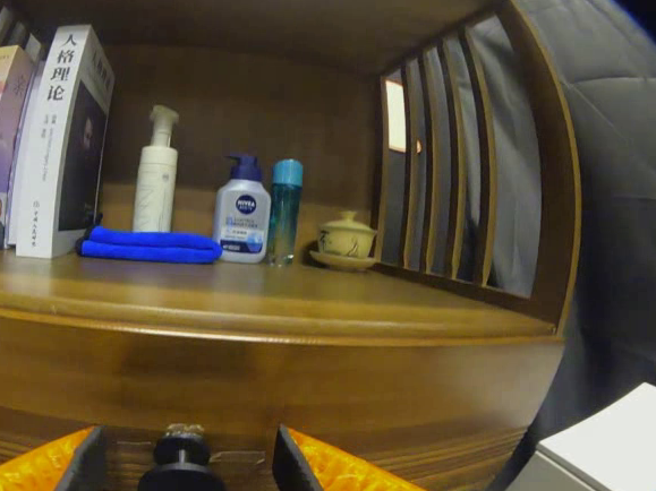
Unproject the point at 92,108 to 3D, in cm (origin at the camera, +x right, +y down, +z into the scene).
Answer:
(-22.4, -17.5, 30.2)

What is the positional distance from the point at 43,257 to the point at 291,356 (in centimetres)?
22.9

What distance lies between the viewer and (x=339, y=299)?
0.796 ft

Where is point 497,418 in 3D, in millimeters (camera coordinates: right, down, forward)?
(134, 128, 218)

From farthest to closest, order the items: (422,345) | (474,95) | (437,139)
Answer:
(437,139) > (474,95) > (422,345)

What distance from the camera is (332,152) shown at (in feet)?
1.80

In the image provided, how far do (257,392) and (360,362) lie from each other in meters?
0.05

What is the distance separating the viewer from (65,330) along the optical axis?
119mm

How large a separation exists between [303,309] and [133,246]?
19.4 cm

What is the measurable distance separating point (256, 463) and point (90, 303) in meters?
0.12

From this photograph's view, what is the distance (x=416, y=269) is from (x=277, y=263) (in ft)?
0.57

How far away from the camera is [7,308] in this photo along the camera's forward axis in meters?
0.11

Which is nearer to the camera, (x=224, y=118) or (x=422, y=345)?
(x=422, y=345)

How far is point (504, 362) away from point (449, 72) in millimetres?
368

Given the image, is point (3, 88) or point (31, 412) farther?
point (3, 88)

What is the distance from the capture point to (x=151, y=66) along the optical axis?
17.41 inches

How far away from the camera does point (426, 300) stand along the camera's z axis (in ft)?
0.98

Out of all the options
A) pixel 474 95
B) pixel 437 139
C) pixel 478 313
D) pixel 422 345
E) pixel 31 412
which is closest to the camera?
pixel 31 412

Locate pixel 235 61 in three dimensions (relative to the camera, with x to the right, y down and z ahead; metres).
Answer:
(-0.113, -0.325, 0.490)

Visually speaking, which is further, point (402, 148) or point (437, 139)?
point (402, 148)

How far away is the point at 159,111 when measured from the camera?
0.35 metres

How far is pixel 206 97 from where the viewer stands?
1.558ft

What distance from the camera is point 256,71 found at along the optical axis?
0.50 meters
